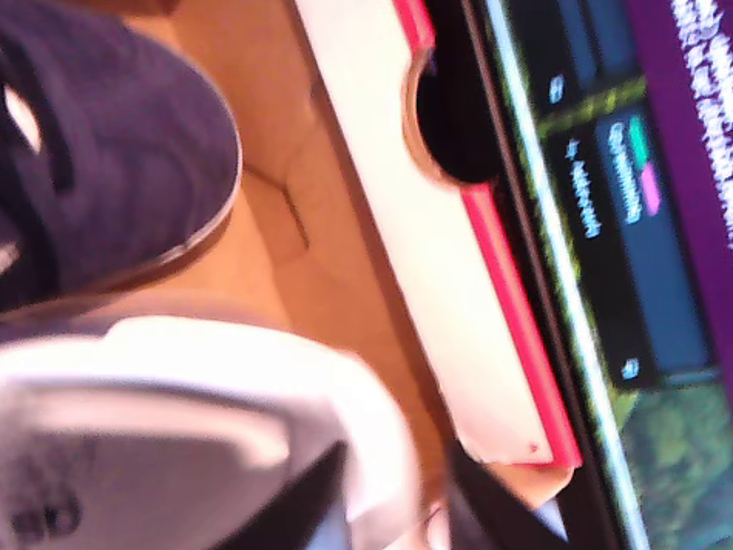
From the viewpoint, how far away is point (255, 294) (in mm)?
277

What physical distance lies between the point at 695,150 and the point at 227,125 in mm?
142

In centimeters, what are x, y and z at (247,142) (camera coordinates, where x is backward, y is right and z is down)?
(-27.0, -4.5, -5.0)

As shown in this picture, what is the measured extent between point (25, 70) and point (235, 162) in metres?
0.071

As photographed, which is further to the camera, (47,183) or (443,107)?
(443,107)

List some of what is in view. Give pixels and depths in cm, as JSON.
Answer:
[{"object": "notched wall", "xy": [423, 144], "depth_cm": 20.7}]

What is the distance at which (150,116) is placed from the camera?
0.204 m

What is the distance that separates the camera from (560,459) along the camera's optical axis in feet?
0.649

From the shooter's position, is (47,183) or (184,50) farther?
(184,50)

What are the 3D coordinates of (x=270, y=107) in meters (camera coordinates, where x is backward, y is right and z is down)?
(-0.252, -0.034, -0.059)

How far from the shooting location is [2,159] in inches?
6.37

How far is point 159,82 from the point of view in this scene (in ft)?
0.705

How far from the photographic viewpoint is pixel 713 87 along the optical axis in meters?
0.172

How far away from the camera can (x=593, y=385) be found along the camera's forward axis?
0.203 meters

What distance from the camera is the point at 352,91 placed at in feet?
0.715

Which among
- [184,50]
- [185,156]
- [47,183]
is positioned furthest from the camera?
[184,50]

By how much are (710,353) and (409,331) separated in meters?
0.089

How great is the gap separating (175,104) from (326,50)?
49mm
